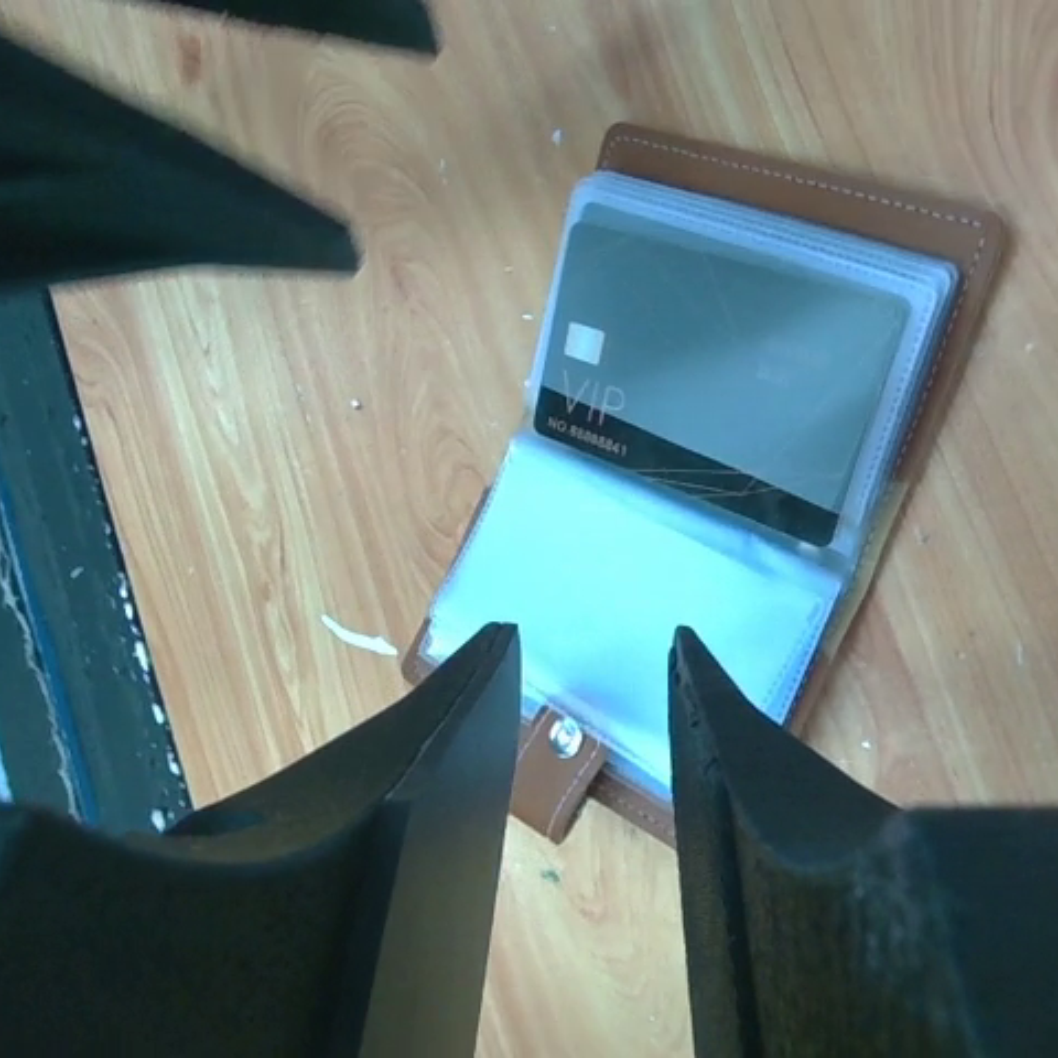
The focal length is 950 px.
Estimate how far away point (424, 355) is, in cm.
27.9
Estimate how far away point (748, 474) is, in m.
0.212
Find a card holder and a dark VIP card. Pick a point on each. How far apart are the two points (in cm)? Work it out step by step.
Card holder: at (772, 287), depth ≈ 20.4 cm
Dark VIP card: at (719, 358), depth ≈ 21.3 cm
Gap in the image plane ≈ 1.7 cm
Depth gap = 21.3 − 20.4 = 0.9 cm
Straight-line distance = √(gap in the image plane² + depth gap²) = √(1.7² + 0.9²) = 1.9 cm
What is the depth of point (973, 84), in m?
0.197
